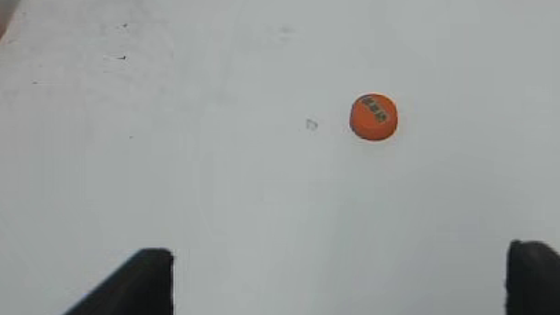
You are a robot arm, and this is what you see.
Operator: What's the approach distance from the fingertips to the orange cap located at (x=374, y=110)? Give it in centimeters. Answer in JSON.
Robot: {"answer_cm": 28.9}
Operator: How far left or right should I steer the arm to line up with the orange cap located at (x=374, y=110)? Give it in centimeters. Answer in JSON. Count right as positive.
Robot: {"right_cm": 2.6}
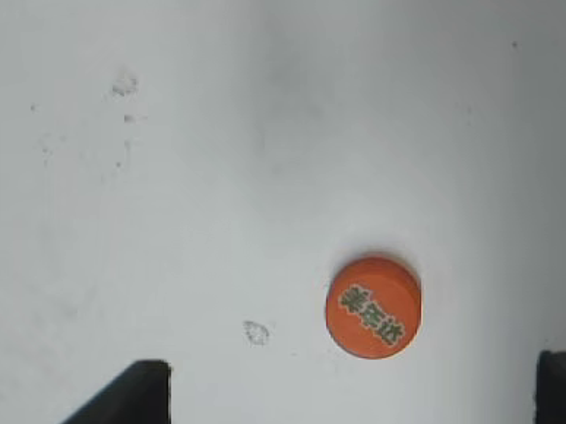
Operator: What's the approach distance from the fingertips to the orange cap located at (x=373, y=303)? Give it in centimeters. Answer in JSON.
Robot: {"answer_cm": 8.8}
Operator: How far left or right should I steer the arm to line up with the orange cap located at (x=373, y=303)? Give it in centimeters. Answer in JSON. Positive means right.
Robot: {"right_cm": 0.7}
